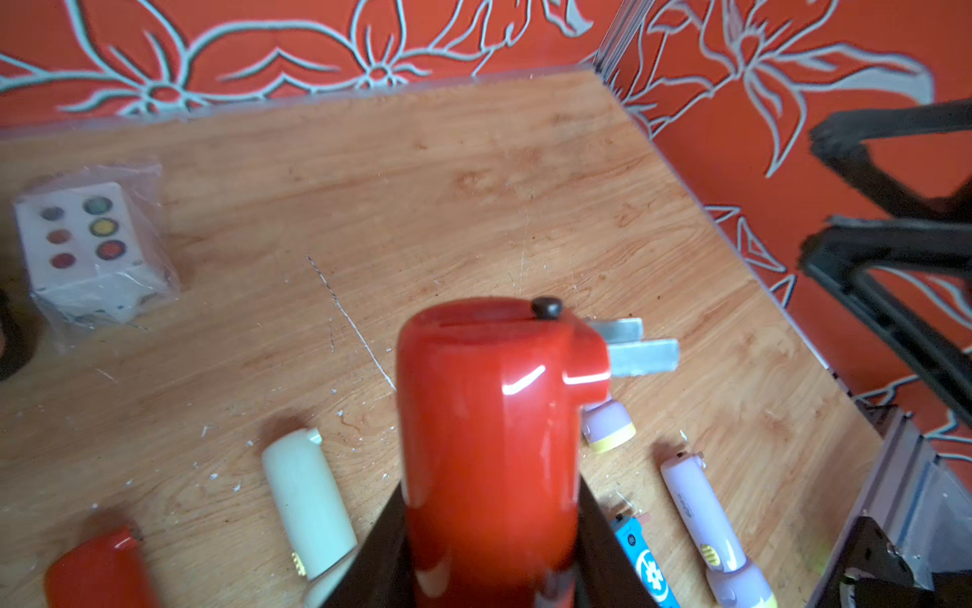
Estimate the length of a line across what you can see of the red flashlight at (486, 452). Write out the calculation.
Physical span: about 3.3 cm
Edges: (402, 452), (578, 452)
Apparent span = 578 - 402 = 176 px
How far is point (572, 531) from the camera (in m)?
0.069
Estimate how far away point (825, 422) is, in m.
0.456
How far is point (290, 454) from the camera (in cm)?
24.1
